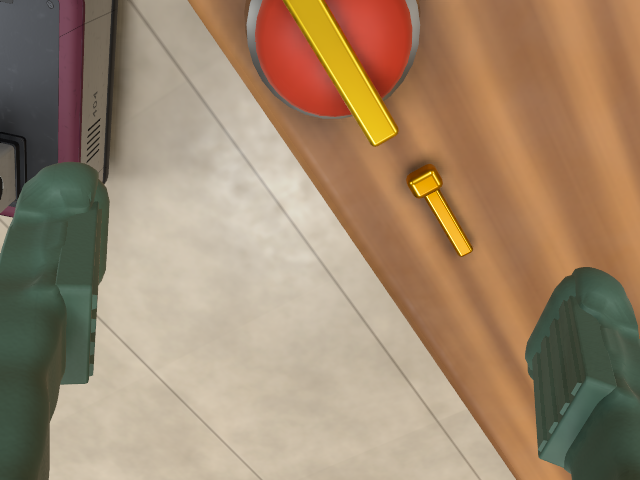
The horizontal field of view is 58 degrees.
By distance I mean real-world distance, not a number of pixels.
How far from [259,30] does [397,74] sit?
0.072 metres

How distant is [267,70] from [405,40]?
0.228 feet

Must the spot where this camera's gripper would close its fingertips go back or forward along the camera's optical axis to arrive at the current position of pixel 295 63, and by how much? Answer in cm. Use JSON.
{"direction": "forward", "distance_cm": 14.1}

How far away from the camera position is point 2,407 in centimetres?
7.1

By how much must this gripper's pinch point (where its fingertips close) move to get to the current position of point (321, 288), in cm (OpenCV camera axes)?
(0.1, 10.9, 124.5)

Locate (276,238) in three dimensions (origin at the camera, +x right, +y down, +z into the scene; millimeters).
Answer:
(-99, -3, 1314)

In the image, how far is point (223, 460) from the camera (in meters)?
1.676

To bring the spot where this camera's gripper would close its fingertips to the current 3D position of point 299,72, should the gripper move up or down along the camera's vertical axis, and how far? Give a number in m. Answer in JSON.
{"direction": "up", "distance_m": 0.087}

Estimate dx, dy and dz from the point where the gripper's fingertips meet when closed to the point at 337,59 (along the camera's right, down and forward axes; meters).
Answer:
(0.005, -0.090, 0.131)

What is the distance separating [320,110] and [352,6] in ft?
0.173

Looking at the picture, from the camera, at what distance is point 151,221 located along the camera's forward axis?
1294 millimetres

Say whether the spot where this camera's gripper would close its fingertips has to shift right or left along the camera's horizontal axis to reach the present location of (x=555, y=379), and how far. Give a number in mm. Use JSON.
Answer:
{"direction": "right", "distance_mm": 45}

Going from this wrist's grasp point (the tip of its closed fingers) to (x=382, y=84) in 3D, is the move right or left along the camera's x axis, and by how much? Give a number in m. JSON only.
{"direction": "right", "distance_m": 0.028}

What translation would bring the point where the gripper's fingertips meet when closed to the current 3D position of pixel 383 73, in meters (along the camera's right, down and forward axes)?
(0.028, -0.088, 0.147)

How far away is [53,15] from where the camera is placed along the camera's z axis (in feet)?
2.802

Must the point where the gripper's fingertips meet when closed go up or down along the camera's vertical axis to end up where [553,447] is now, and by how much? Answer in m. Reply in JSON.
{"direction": "down", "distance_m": 0.033}

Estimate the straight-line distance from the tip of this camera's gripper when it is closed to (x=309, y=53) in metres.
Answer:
0.165

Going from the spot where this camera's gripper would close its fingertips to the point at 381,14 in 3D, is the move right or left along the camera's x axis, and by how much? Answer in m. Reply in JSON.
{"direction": "right", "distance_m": 0.026}

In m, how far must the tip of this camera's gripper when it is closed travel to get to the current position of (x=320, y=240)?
1.181

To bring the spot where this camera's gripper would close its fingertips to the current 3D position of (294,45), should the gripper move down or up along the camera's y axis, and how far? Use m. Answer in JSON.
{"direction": "up", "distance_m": 0.098}
